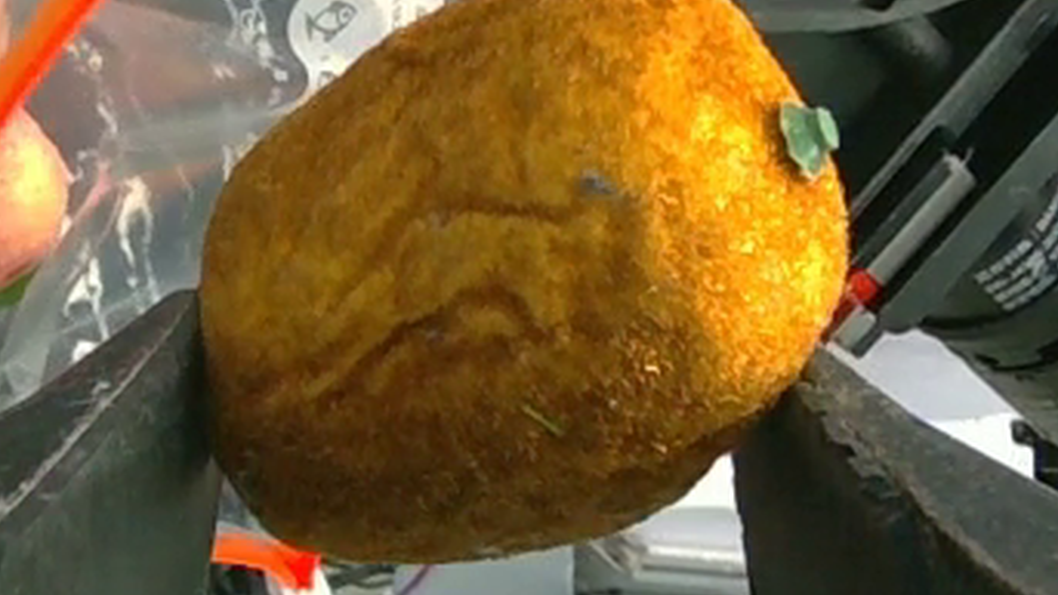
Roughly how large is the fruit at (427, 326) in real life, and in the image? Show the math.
Actual span ≈ 6.0 cm
Endpoints: (214, 445), (782, 129)
Apparent span = √((782 − 214)² + (445 − 129)²) = 650 px
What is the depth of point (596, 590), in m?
0.94
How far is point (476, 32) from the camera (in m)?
0.12
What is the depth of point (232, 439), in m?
0.12
